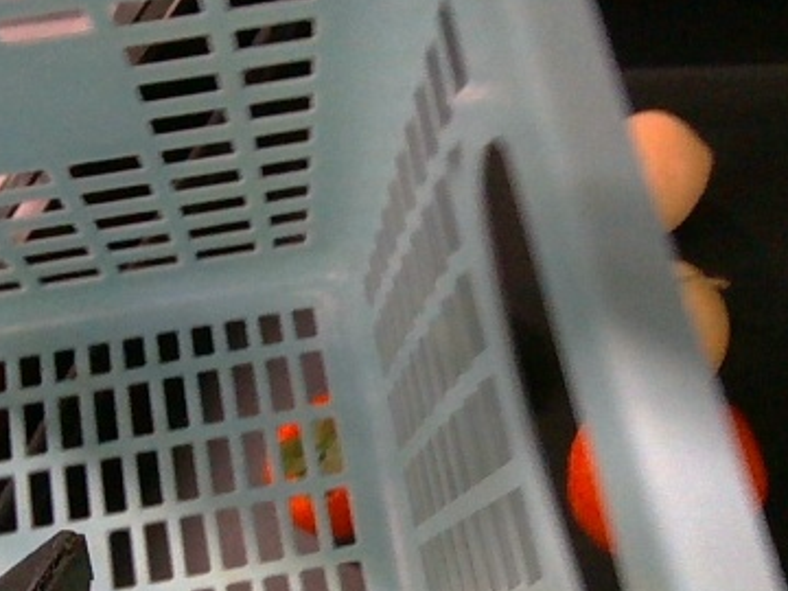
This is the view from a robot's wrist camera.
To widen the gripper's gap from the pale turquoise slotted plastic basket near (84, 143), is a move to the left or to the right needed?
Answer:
right
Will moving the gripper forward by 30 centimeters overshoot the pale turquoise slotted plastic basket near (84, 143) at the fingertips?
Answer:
Yes.
